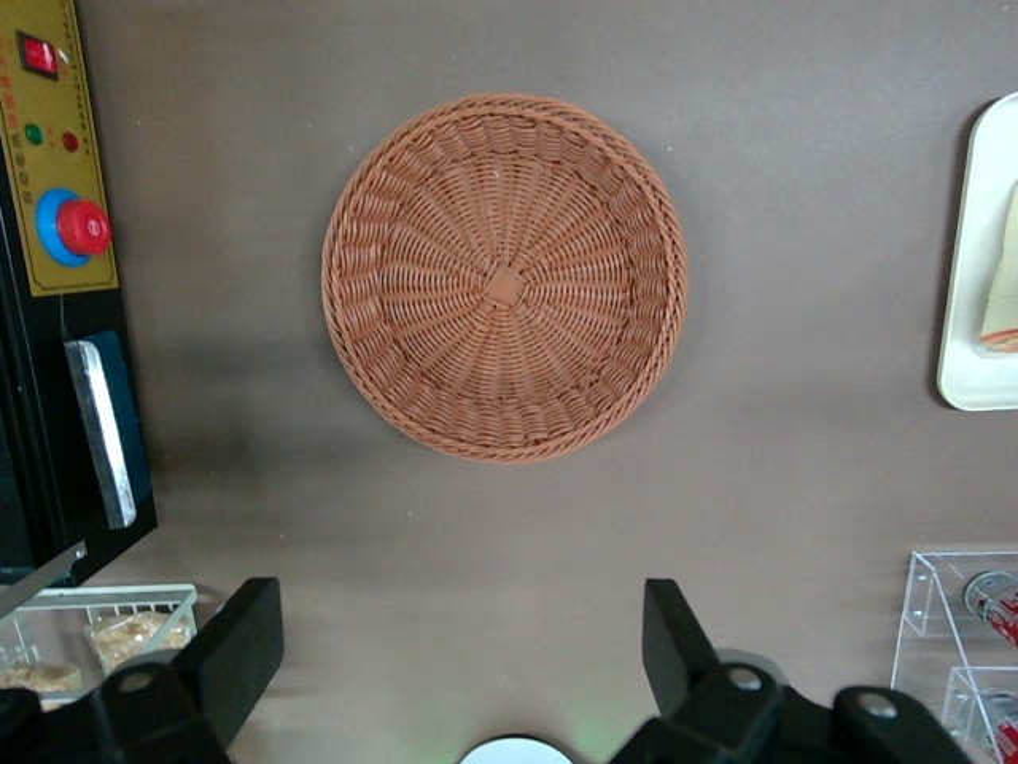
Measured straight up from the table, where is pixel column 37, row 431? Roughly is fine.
It's 0.15 m up.
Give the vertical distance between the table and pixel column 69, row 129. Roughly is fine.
Its height is 0.05 m.
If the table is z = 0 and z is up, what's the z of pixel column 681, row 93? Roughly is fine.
Its height is 0.00 m.
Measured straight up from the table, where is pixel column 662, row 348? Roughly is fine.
It's 0.06 m up.
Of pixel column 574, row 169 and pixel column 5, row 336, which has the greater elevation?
Pixel column 5, row 336 is higher.
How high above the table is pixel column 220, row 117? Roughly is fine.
It's 0.00 m up.
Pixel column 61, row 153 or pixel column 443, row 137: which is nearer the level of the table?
Pixel column 443, row 137 is lower.
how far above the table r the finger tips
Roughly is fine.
The tips are 0.40 m up.
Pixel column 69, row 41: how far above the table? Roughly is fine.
Its height is 0.03 m.
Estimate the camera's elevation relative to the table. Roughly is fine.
The camera is at 0.55 m.
